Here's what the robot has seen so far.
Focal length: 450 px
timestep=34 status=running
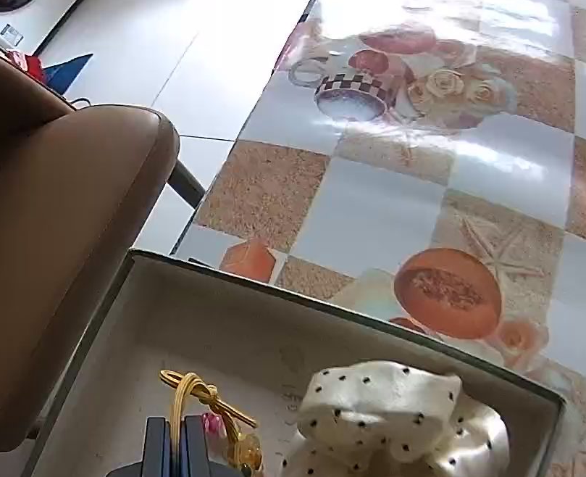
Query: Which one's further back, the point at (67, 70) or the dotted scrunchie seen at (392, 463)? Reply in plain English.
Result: My answer is the point at (67, 70).
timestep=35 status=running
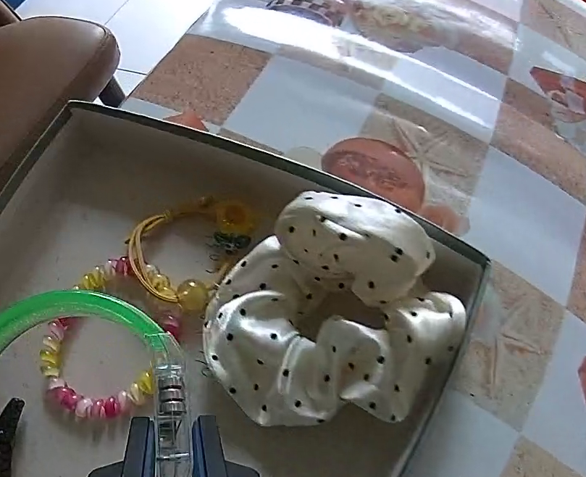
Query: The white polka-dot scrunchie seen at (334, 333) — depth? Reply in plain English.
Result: About 15.2 cm.
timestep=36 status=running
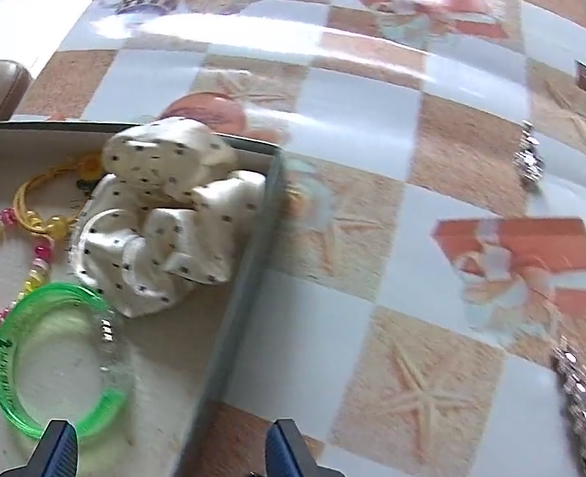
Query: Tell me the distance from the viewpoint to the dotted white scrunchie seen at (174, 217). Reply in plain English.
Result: It's 16.8 cm away.
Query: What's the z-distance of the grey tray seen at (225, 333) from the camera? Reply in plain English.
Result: That's 16.5 cm.
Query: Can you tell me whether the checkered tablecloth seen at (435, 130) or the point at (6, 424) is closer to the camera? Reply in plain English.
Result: Going with the point at (6, 424).
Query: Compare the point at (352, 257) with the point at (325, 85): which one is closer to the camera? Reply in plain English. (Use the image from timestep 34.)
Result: The point at (352, 257).
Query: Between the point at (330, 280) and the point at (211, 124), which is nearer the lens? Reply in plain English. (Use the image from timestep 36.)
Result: The point at (330, 280) sits closer.
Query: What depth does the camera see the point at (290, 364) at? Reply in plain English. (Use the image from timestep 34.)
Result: I'd say 19.6 cm.
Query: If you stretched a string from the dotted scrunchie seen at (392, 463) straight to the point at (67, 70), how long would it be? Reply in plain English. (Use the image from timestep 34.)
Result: Best guess: 181.8 cm.
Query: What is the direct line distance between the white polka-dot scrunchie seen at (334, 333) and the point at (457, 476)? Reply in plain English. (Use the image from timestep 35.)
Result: My estimate is 8.7 cm.
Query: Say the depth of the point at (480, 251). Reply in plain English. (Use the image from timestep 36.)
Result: Depth: 20.4 cm.
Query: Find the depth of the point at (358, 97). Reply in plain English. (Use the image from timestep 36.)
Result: That's 24.4 cm.
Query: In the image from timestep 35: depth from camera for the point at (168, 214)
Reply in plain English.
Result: I'd say 20.2 cm.
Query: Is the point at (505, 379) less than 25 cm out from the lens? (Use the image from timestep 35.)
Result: Yes.
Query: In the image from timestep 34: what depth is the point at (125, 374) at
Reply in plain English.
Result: The point at (125, 374) sits about 21.7 cm away.
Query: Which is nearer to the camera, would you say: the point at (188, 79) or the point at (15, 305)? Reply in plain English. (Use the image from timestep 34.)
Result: Should be the point at (15, 305).
